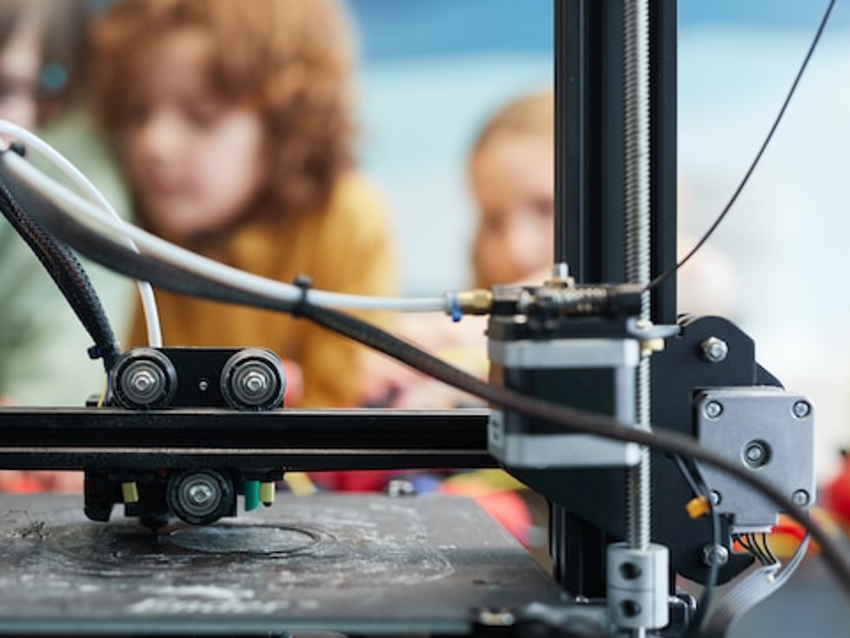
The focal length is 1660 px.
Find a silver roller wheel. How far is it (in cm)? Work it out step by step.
Position in the image: (200, 495)
Endpoints: (166, 495), (234, 497)
Apparent span = sqrt((234 - 166)^2 + (497 - 495)^2) = 68 px
Real span: about 2.5 cm
Depth = focal length * real span / apparent span = 1660 * 2.5 / 68 = 61.0 cm
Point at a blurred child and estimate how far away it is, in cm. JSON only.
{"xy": [244, 144], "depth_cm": 145.7}
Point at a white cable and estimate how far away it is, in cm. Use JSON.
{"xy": [204, 262], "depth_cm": 54.9}
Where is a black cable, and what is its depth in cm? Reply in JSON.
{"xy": [766, 144], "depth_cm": 58.2}
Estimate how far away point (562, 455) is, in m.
0.55
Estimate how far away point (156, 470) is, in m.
0.62
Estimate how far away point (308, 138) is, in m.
1.46
